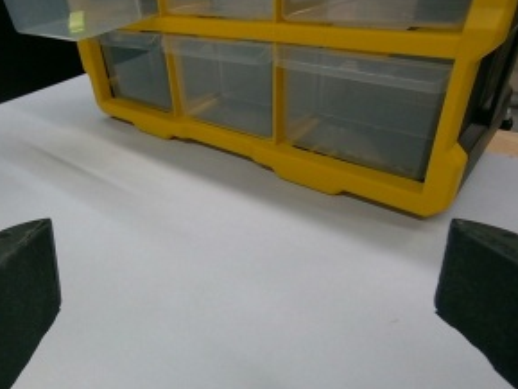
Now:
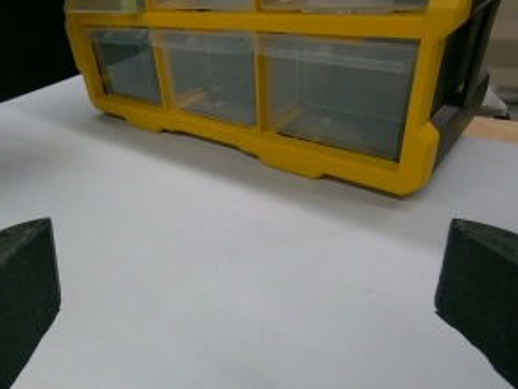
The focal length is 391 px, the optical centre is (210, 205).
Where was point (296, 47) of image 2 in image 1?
[319, 61]
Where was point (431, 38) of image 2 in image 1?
[466, 58]
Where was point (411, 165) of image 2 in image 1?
[437, 187]
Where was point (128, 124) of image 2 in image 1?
[135, 129]
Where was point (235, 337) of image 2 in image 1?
[258, 370]
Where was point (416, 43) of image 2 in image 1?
[449, 63]
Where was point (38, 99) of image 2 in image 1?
[42, 99]
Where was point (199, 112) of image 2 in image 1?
[211, 120]
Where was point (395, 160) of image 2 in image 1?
[419, 180]
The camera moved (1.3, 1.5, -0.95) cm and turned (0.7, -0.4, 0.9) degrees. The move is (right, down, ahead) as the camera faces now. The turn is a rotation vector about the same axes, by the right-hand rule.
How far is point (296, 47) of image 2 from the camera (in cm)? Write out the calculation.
In image 1: (319, 61)
Lens distortion: small
With the camera's turn undone = (319, 61) rotated by (-0.7, 0.4, -0.9) degrees = (319, 64)
Shift in x = 319 - 296 = 23 px
Pixels from centre = 319 - 210 = 109 px
Depth = (focal length · move right - pixels from centre · move ahead) / shift = (391 · 1.3 - 109 · (-0.95)) / 23 = (508.3 - (-103.55)) / 23 = 611.85 / 23 = 26.6 cm
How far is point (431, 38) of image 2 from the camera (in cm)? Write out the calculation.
In image 1: (466, 58)
Lens distortion: small
With the camera's turn undone = (466, 58) rotated by (-0.7, 0.4, -0.9) degrees = (466, 59)
Shift in x = 466 - 431 = 35 px
Pixels from centre = 466 - 210 = 256 px
Depth = (focal length · move right - pixels from centre · move ahead) / shift = (391 · 1.3 - 256 · (-0.95)) / 35 = (508.3 - (-243.2)) / 35 = 751.5 / 35 = 21.5 cm
